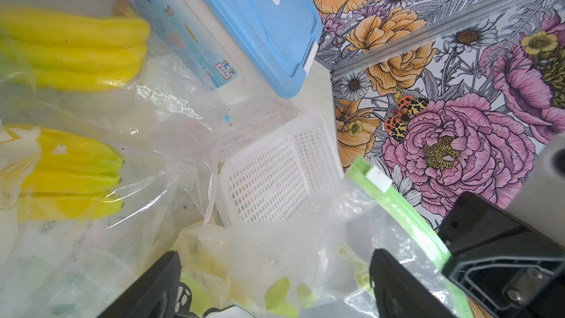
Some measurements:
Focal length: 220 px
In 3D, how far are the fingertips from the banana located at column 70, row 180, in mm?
233 mm.

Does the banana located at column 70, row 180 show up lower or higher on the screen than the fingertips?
Higher.

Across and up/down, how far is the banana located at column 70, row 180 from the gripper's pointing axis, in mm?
Left by 200 mm, down by 43 mm.

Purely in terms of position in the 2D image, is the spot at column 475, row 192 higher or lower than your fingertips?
Higher.

